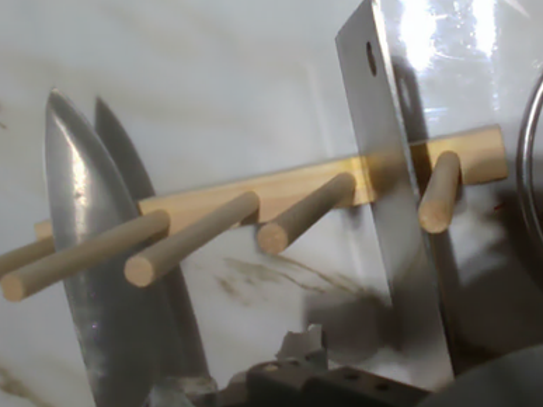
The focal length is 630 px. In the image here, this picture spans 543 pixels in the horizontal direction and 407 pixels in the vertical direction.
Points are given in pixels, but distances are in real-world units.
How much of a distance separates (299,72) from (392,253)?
90mm

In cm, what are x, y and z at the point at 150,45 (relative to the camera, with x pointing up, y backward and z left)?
(7.1, -29.0, 5.4)

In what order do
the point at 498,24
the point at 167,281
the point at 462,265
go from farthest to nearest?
the point at 167,281
the point at 462,265
the point at 498,24

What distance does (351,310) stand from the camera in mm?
283

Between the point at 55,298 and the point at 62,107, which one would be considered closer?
the point at 62,107

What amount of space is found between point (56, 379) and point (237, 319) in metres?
0.104

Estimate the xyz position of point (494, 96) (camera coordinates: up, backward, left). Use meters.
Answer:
(0.043, -0.249, -0.090)

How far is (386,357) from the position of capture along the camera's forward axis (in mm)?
281

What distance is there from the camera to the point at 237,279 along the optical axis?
297mm

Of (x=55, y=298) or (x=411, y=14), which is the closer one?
(x=411, y=14)

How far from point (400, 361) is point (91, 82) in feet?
0.621

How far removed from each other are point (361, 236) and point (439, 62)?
0.266 feet

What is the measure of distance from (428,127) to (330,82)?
0.151 feet

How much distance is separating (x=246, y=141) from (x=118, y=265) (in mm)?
75

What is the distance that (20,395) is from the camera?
0.343 meters

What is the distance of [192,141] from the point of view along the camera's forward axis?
0.292 m

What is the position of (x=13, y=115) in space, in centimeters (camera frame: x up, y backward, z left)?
(4.2, -31.6, 12.2)

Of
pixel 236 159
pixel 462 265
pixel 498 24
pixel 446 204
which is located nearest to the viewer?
pixel 446 204

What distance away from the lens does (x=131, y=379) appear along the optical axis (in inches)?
10.91

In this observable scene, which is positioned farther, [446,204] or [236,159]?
[236,159]

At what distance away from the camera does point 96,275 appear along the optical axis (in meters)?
0.267

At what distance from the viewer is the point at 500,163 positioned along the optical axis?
0.767ft

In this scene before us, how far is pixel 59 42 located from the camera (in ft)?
0.994
